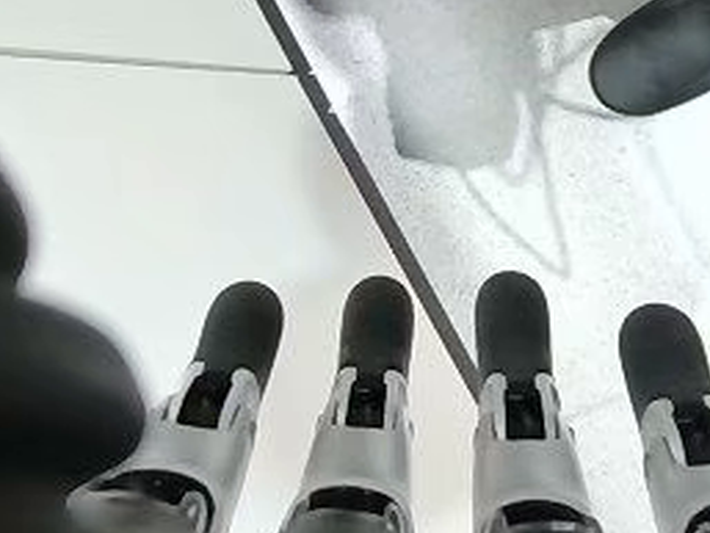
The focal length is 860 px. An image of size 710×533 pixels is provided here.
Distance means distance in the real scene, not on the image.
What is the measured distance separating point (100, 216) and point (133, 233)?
1.6 centimetres

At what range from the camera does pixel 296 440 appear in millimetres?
348

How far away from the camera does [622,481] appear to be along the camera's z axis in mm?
615

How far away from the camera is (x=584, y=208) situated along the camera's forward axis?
1.921 feet

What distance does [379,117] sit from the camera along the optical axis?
616mm

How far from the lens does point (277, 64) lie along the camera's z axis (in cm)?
52.5

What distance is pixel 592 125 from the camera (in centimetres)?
57.4

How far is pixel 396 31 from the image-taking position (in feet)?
1.98

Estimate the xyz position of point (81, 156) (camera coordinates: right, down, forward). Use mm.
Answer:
(-98, -40, 320)

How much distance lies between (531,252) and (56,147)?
14.65 inches

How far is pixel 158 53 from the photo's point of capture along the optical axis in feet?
1.33

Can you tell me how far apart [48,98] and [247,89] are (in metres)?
0.17

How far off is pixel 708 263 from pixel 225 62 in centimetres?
33.8

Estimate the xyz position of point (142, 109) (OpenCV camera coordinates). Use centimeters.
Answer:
(-8.9, -6.6, 37.1)

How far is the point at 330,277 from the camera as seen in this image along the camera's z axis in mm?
453

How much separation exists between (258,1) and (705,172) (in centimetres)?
31.4

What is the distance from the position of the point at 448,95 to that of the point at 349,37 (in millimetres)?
82

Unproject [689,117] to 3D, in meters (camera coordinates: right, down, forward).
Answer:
(0.217, -0.097, 0.554)
